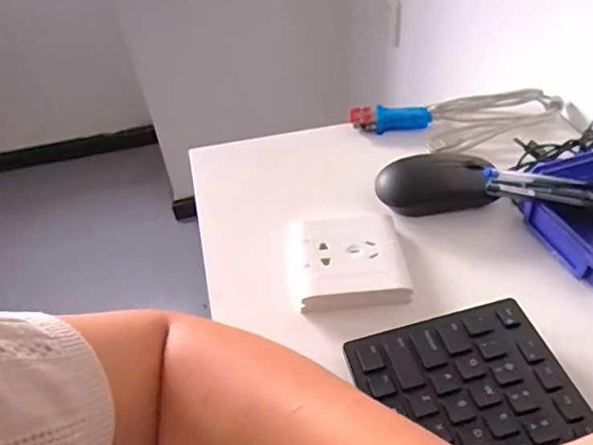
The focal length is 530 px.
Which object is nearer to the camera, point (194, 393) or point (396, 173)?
point (194, 393)

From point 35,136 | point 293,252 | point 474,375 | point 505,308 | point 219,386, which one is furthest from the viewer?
point 35,136

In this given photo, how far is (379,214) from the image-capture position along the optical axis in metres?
0.45

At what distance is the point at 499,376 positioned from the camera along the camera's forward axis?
1.088ft

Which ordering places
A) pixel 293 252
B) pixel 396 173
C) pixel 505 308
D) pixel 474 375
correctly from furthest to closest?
pixel 396 173 → pixel 293 252 → pixel 505 308 → pixel 474 375

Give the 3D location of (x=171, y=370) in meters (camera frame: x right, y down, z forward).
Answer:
(-0.066, 0.079, 0.284)

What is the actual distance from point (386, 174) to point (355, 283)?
124 mm

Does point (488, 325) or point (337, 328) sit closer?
point (488, 325)

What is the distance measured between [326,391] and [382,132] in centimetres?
36.3

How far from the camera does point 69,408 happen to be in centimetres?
23.4

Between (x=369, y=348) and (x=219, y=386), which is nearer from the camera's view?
(x=219, y=386)

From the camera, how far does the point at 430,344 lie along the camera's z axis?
352 mm

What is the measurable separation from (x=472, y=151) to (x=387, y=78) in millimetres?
566

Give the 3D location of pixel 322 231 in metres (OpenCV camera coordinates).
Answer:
(0.021, 0.008, 0.440)

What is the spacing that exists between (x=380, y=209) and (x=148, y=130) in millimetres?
1435

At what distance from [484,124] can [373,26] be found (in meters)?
0.52

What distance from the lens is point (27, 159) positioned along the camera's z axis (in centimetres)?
181.7

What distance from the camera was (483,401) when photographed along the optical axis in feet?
1.05

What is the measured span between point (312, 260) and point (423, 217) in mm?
115

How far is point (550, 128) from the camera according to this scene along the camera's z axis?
0.56 metres

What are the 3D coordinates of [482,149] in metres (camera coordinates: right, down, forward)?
(0.186, -0.073, 0.534)

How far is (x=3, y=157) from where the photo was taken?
175.0cm

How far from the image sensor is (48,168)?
5.573ft
